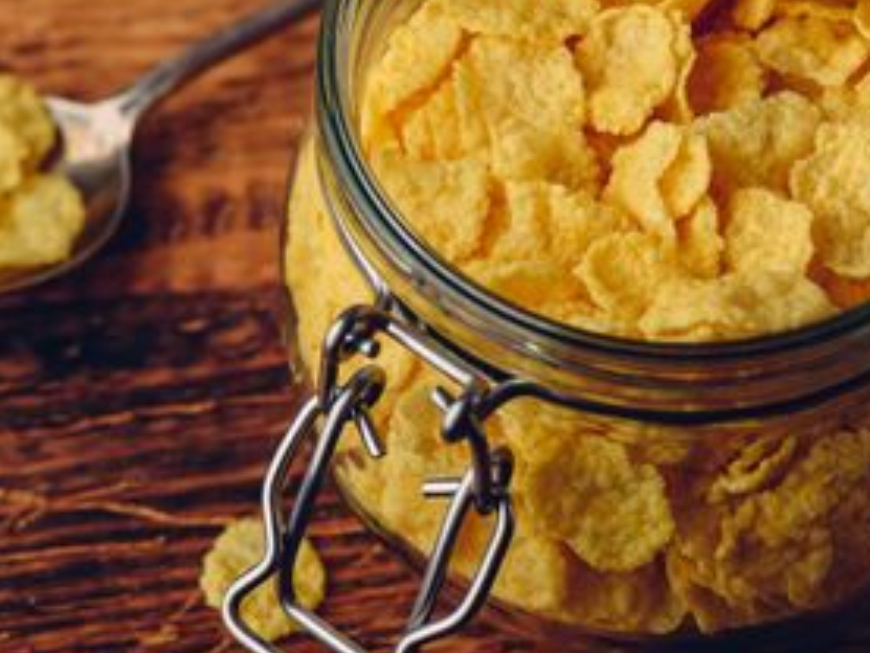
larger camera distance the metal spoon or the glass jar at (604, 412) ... metal spoon
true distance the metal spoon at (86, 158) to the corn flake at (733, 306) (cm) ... 16.4
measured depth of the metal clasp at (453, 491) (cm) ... 40.0
